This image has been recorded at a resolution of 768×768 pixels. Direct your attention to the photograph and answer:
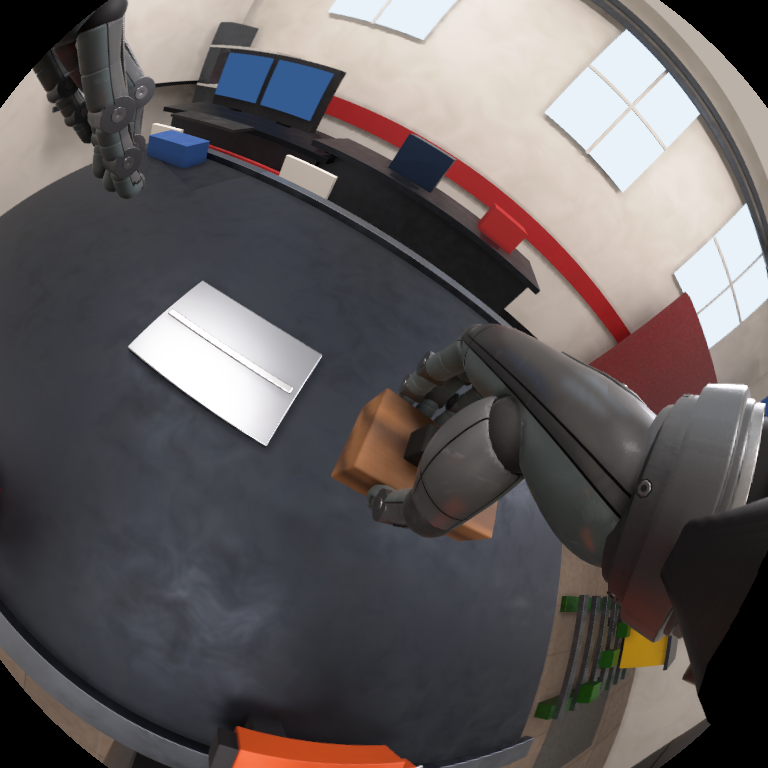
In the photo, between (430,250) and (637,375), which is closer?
(430,250)

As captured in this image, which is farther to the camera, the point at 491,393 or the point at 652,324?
the point at 652,324

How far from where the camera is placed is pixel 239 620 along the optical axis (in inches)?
8.61

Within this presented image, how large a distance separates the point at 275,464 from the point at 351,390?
17.6cm

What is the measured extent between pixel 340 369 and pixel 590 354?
3.434m

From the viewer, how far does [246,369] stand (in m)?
0.375

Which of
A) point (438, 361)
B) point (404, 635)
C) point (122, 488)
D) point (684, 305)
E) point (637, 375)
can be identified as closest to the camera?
point (438, 361)

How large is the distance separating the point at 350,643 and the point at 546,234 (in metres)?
2.888

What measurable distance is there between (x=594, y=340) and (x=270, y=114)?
147.33 inches

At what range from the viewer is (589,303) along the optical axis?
2.330 m

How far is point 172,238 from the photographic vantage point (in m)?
0.420

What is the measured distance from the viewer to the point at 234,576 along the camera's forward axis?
0.809ft

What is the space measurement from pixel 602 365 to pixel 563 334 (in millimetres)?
585

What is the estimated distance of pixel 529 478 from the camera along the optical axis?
0.225 ft

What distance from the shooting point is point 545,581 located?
1.467 feet

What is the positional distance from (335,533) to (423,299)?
58.3 centimetres

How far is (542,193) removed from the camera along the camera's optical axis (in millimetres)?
1816

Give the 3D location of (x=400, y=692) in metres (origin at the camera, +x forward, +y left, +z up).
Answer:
(0.233, -0.023, -0.439)

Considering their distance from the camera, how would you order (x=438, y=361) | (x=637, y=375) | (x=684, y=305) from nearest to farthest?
(x=438, y=361)
(x=684, y=305)
(x=637, y=375)

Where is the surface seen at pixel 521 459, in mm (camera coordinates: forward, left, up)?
(73, -39, -22)

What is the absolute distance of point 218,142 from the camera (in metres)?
1.182

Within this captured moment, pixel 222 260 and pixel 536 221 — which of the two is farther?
pixel 536 221

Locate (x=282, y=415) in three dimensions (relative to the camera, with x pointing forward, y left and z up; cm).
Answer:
(37.1, 13.9, -4.3)
